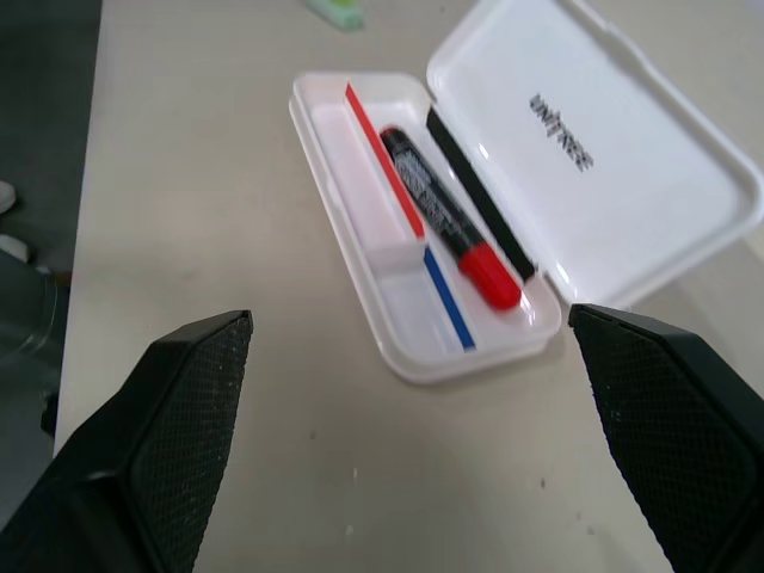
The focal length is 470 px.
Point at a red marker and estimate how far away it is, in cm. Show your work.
Pixel: (449, 221)
Endpoints: (434, 229), (461, 209)
Span in the image = sqrt((461 - 434)^2 + (229 - 209)^2) = 34 px
Real span ≈ 1.9 cm
Depth = focal length * real span / span in the image = 470 * 1.9 / 34 = 26.3 cm
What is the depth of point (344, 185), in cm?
27.5
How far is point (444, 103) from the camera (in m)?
0.317
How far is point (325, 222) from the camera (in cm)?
25.9
